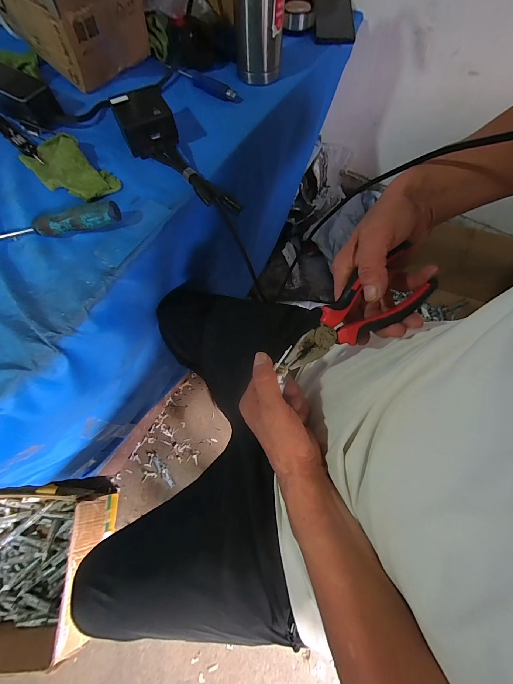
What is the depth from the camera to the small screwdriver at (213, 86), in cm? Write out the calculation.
Edges: (177, 69), (240, 102)
Physical size across the view ≈ 12.2 cm
Size in pixels = √((240 − 177)² + (102 − 69)²) = 71 px
Focal length ≈ 290 px
Distance from the camera = focal length × physical size / size in pixels = 290 × 12.2 / 71 = 49.8 cm
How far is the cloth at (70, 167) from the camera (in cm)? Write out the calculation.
Edges: (19, 155), (121, 188)
Physical size across the view ≈ 15.6 cm
Size in pixels = √((121 − 19)² + (188 − 155)²) = 107 px
Distance from the camera = focal length × physical size / size in pixels = 290 × 15.6 / 107 = 42.3 cm
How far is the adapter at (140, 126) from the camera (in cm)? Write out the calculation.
Edges: (129, 91), (151, 156)
Physical size across the view ≈ 10.2 cm
Size in pixels = √((151 − 129)² + (156 − 91)²) = 69 px
Distance from the camera = focal length × physical size / size in pixels = 290 × 10.2 / 69 = 42.9 cm
